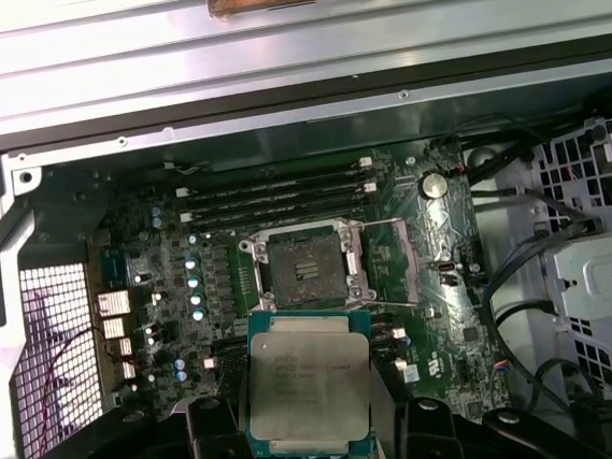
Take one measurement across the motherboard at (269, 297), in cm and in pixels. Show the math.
Actual span: about 30.1 cm
Edges: (99, 313), (484, 277)
Apparent span = sqrt((484 - 99)^2 + (313 - 277)^2) = 387 px
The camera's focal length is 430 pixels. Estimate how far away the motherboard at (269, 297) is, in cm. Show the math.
Distance from the camera = focal length * actual span / apparent span = 430 * 30.1 / 387 = 33.4 cm
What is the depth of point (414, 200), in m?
0.35
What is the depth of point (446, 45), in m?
0.37
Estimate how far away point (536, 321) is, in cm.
35.3
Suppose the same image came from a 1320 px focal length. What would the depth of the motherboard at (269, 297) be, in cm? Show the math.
Distance from the camera = focal length * actual span / apparent span = 1320 * 30.1 / 387 = 102.7 cm
